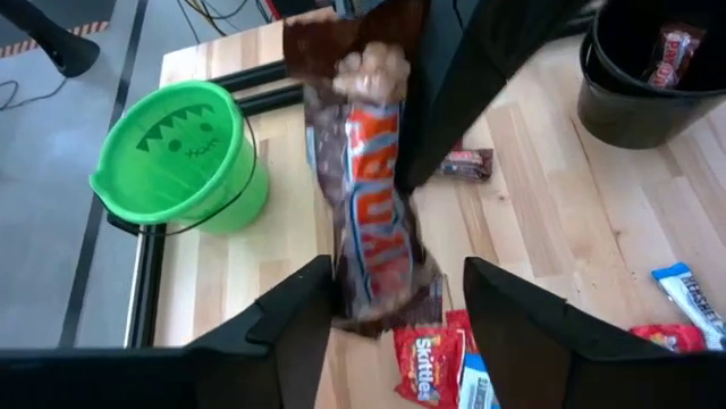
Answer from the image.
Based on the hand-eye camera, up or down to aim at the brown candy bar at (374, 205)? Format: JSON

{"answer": "up"}

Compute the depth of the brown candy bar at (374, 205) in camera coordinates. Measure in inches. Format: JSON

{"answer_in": 3}

